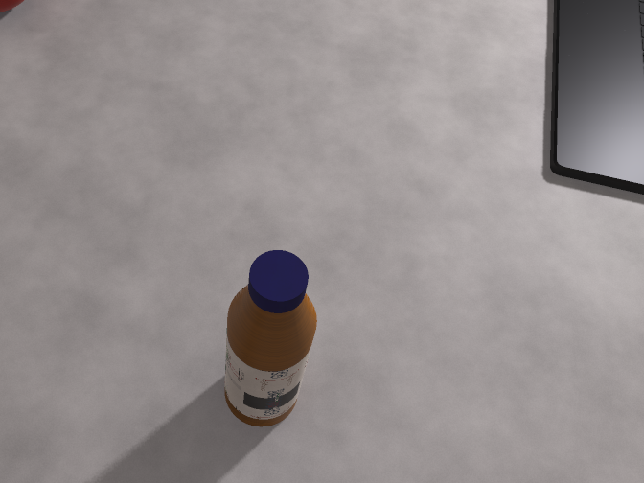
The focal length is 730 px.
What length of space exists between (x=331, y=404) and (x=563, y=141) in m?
0.321

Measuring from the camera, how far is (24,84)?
24.42 inches

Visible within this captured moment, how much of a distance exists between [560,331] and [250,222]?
0.250 meters

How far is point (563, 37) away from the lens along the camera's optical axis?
2.368 feet

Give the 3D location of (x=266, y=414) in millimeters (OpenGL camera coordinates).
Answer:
(-35, -111, -464)

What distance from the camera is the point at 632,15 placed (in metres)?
0.753

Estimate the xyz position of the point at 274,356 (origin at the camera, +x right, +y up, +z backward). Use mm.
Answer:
(-26, -62, -390)

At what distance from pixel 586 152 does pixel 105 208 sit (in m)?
0.410

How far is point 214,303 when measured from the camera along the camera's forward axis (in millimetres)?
529

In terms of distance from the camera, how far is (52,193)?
0.563m

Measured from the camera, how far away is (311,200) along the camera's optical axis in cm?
59.1

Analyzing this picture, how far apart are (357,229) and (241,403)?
184 mm

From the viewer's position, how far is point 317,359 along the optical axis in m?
0.516

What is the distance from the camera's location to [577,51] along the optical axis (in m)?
0.713

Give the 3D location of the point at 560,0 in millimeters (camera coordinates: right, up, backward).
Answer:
(243, 246, -753)

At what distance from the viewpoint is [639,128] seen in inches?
26.19
